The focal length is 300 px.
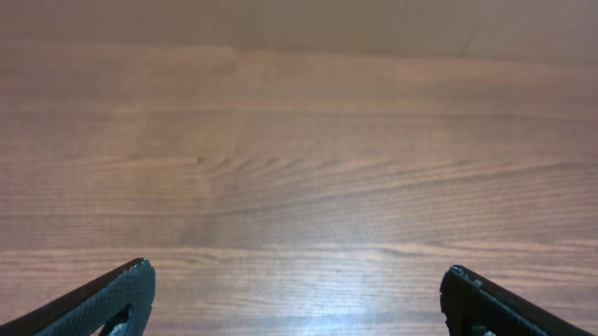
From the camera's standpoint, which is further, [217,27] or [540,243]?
[217,27]

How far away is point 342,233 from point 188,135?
24.1 centimetres

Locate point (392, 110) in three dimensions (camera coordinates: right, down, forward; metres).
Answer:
(0.145, -0.091, 0.474)

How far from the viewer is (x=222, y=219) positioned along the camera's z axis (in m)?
0.342

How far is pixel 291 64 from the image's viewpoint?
0.519 metres

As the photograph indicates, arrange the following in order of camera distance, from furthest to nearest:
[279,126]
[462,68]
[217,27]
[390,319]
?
[462,68]
[217,27]
[279,126]
[390,319]

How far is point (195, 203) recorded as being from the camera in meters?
0.351

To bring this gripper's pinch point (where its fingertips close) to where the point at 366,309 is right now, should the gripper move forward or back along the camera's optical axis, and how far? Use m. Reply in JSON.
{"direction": "forward", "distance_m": 0.204}

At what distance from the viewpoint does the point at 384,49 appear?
0.551 meters

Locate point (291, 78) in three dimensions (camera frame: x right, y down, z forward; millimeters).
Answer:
(-15, -148, 498)

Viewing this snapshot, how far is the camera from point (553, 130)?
478 millimetres

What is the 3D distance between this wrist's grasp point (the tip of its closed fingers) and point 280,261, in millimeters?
235

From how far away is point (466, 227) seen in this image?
363mm

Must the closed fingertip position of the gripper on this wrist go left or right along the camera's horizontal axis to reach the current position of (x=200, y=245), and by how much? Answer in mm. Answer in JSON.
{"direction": "left", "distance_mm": 105}

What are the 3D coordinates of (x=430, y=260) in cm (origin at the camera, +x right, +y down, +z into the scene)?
(14.4, 10.2, 33.4)

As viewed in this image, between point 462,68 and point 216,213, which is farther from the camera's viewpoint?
point 462,68

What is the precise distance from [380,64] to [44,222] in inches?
20.92

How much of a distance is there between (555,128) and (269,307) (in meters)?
0.517

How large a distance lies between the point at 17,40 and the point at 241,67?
0.373 m

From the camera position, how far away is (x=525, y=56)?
579mm

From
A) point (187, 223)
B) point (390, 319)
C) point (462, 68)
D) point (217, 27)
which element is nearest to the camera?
point (390, 319)

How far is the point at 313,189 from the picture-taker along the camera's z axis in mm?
376

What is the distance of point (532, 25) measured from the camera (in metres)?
0.529

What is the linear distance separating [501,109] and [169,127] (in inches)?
20.47

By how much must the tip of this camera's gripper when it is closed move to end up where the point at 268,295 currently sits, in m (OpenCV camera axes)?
(-0.030, 0.092, 0.204)

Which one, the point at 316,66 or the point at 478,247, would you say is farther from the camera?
the point at 316,66

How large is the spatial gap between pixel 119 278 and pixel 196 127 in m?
0.366
